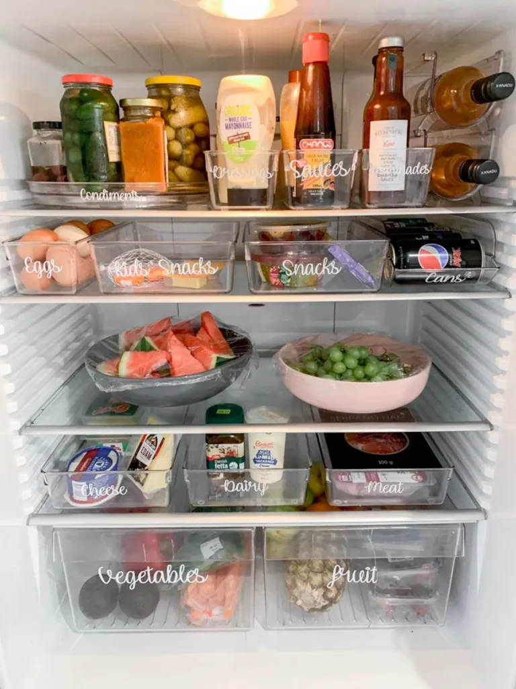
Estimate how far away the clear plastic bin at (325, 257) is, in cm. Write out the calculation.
Opposite edges: (244, 256), (386, 255)
True size ≈ 27.7 cm
Apparent size = √((386 - 244)² + (256 - 255)²) = 142 px
Focal length ≈ 560 px
Depth = focal length · true size / apparent size = 560 · 27.7 / 142 = 109.2 cm
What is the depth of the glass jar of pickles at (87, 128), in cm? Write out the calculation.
Opposite edges: (86, 73), (91, 182)
True size ≈ 20.5 cm
Apparent size = √((91 - 86)² + (182 - 73)²) = 109 px
Depth = focal length · true size / apparent size = 560 · 20.5 / 109 = 105.3 cm
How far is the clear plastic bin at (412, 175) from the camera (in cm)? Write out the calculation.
Opposite edges: (360, 178), (430, 178)
True size ≈ 12.9 cm
Apparent size = 430 - 360 = 70 px
Depth = focal length · true size / apparent size = 560 · 12.9 / 70 = 103.2 cm
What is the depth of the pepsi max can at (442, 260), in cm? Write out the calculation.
Opposite edges: (388, 264), (485, 261)
True size ≈ 18.4 cm
Apparent size = √((485 - 388)² + (264 - 261)²) = 97 px
Depth = focal length · true size / apparent size = 560 · 18.4 / 97 = 106.2 cm
